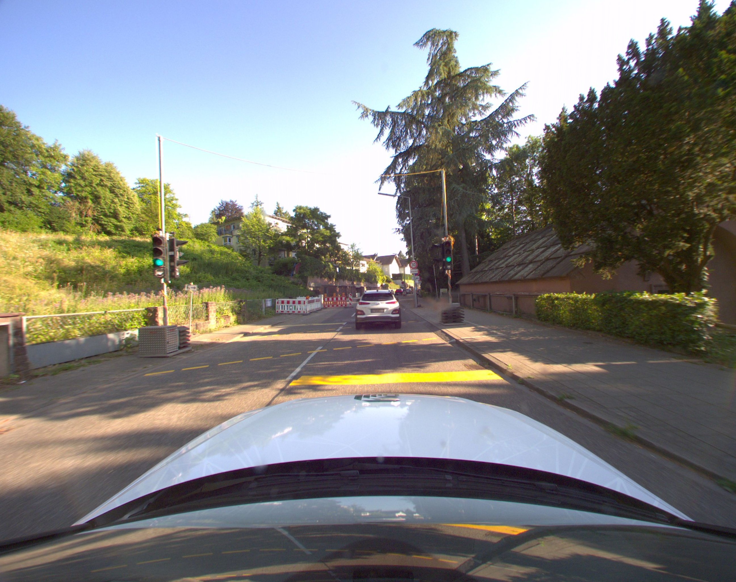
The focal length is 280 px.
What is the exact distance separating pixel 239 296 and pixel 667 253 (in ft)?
56.1

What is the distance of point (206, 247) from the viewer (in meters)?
38.7

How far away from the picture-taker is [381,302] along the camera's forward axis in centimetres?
1021

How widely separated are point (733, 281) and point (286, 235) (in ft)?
140

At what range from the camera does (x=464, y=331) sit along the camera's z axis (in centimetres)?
894

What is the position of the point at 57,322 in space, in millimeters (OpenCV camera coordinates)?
(-8571, 898, 7480)

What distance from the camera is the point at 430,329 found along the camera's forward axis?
1035 cm

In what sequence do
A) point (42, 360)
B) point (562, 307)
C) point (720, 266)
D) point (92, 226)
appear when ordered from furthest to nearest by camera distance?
point (92, 226) → point (720, 266) → point (562, 307) → point (42, 360)

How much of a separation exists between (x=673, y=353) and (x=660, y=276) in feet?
9.12

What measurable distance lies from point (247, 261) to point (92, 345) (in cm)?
3667

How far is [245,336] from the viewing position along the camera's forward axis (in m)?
10.8

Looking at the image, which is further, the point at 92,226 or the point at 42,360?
the point at 92,226

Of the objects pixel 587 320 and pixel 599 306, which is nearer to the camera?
pixel 599 306

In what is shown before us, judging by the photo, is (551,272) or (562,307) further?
(551,272)

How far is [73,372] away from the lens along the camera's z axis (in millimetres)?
6076

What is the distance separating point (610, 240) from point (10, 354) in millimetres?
13430

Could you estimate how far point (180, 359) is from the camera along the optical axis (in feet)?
24.1

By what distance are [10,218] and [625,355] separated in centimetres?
5218

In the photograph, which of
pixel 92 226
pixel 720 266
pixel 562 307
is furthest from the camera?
pixel 92 226

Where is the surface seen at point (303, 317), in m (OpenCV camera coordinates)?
(-4.59, 1.81, 18.03)

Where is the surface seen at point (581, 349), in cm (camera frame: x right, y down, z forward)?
(449, 127, 594)

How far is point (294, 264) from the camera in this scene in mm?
38329

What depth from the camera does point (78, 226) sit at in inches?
1550
